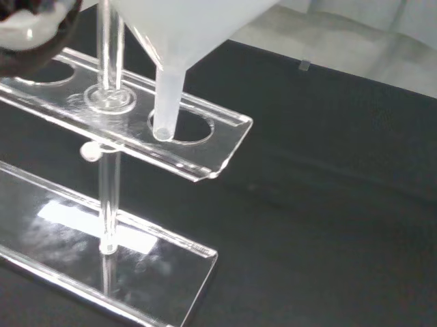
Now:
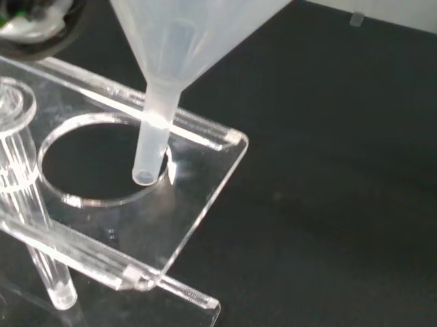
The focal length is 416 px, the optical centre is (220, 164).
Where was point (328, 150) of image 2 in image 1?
[286, 157]
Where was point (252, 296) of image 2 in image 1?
[238, 249]
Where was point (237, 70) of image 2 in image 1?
[216, 100]
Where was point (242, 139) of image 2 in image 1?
[249, 120]
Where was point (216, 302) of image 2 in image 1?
[214, 252]
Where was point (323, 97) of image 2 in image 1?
[282, 121]
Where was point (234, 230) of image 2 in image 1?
[222, 209]
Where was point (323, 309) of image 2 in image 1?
[287, 257]
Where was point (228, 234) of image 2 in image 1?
[218, 211]
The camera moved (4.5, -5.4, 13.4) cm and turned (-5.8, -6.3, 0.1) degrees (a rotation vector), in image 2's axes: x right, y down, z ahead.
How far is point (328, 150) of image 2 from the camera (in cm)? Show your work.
Same point in image 1: (286, 157)
Lens distortion: small
Without the rotation = (286, 157) rotated by (5.8, 6.3, -0.1) degrees = (335, 114)
Shift in y = 114 − 150 = -36 px
Pixels from centre = 114 − 164 = -50 px
Depth = (focal length × move down − pixels from centre × move ahead) / shift = (416 × (-5.4) − (-50) × 13.4) / (-36) = (-2246.4 − (-670)) / (-36) = -1576.4 / (-36) = 43.8 cm
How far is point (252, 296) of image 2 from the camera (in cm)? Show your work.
Same point in image 1: (238, 249)
Lens distortion: small
Without the rotation = (238, 249) rotated by (5.8, 6.3, -0.1) degrees = (284, 206)
Shift in y = 206 − 296 = -90 px
Pixels from centre = 206 − 164 = 42 px
Depth = (focal length × move down − pixels from centre × move ahead) / shift = (416 × (-5.4) − 42 × 13.4) / (-90) = (-2246.4 − 562.8) / (-90) = -2809.2 / (-90) = 31.2 cm
